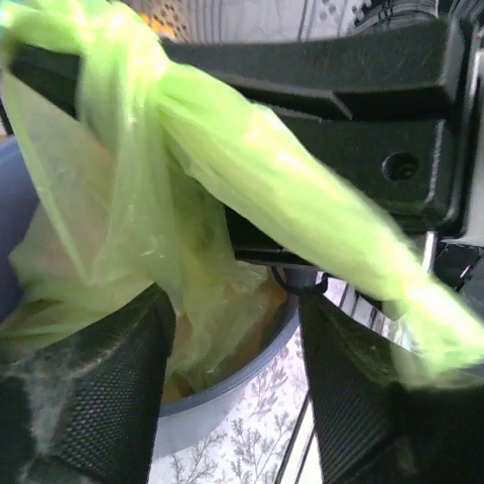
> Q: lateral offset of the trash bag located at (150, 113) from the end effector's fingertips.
2.2 centimeters left
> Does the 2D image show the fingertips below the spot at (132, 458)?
no
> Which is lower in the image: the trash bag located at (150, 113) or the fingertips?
the fingertips
